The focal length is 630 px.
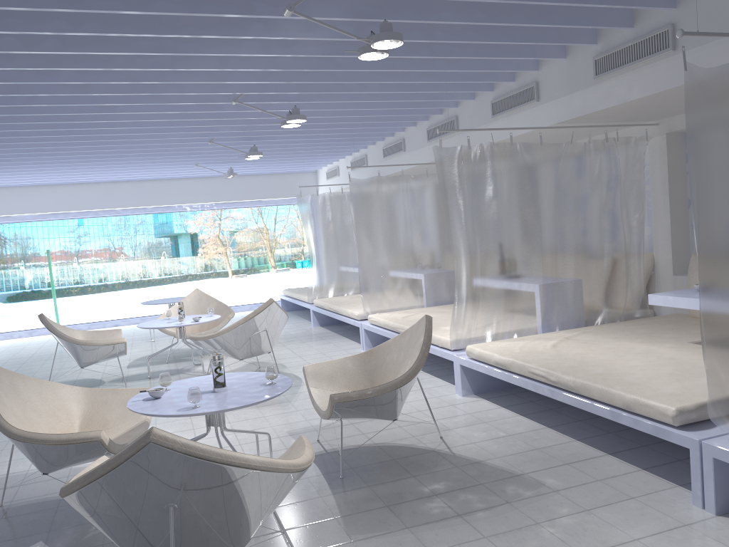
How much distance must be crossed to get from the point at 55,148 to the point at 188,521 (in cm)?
625

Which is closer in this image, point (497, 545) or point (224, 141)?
point (497, 545)

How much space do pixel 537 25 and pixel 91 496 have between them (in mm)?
3507

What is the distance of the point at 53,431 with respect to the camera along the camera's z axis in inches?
133

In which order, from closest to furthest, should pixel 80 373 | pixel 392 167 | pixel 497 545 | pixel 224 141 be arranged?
1. pixel 497 545
2. pixel 80 373
3. pixel 224 141
4. pixel 392 167

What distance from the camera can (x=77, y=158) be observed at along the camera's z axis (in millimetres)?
7829

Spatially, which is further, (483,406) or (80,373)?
(80,373)

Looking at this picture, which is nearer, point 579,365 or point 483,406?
point 579,365

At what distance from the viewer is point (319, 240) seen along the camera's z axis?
8.92 m

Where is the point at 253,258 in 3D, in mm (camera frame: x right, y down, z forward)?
(-2327, -305, 13184)

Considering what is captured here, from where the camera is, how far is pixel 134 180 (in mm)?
10706

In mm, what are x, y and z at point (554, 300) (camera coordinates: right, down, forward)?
(1522, 213, 5044)

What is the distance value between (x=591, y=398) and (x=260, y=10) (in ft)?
8.85

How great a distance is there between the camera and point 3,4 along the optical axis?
2929 millimetres

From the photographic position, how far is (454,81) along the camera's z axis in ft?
17.2

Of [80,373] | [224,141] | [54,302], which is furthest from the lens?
[54,302]

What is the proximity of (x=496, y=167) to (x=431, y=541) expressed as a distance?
2.95m

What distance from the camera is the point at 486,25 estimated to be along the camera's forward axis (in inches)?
163

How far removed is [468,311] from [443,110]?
2.85m

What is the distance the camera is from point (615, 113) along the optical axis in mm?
4696

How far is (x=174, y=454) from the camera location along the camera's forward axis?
1.88 metres

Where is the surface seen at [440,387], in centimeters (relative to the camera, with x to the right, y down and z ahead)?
(60, 90, 503)

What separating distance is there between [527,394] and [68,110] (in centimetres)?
433
